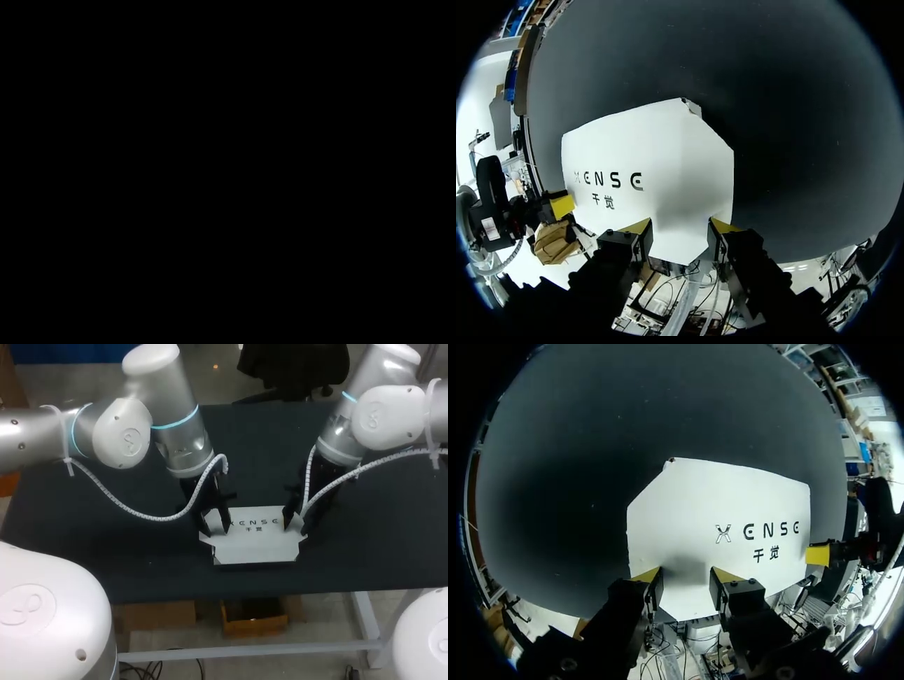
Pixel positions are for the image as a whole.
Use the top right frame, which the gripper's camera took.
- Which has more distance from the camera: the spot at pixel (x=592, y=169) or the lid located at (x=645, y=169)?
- The more distant is the spot at pixel (x=592, y=169).
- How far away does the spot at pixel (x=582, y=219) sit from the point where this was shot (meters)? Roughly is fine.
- It's about 0.20 meters away.
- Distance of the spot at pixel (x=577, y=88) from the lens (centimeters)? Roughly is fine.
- That's 18 centimeters.
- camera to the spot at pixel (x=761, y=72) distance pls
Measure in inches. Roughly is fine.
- Maybe 4 inches.
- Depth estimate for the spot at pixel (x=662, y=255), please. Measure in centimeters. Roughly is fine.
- Close to 14 centimeters.
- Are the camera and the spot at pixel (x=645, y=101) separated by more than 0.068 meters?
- yes
